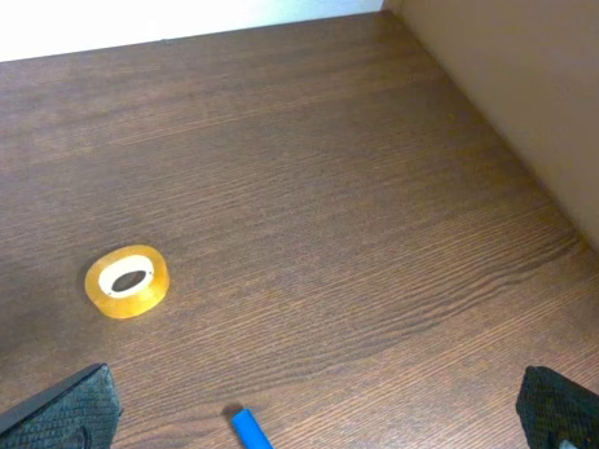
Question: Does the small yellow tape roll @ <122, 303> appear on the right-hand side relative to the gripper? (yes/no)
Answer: no

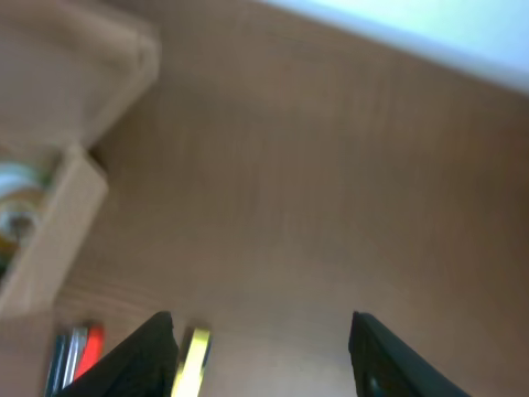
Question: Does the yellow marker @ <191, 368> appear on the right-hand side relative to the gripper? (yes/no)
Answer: no

